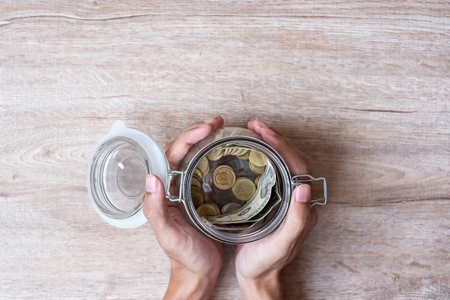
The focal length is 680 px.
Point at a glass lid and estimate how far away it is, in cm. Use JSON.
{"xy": [124, 174], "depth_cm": 68.1}
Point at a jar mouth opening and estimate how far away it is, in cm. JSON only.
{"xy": [268, 219], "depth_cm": 62.8}
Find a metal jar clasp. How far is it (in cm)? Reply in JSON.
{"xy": [310, 179], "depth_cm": 66.8}
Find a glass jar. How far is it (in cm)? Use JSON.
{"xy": [148, 157], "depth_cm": 64.4}
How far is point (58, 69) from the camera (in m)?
0.732
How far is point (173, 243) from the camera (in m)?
0.655
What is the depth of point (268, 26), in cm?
73.1
